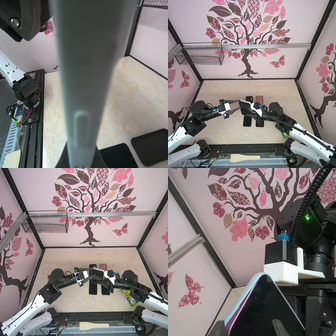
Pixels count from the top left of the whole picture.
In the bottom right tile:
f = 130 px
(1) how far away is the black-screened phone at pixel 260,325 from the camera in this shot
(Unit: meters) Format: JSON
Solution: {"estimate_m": 0.118}
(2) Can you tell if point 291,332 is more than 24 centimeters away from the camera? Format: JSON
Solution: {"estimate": false}
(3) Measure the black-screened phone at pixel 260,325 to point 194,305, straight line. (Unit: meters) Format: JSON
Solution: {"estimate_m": 0.742}
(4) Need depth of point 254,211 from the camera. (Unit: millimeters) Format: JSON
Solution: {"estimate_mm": 714}
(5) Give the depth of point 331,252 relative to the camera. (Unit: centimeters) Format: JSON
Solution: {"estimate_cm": 23.2}
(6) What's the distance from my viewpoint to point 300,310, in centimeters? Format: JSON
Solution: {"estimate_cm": 19.1}
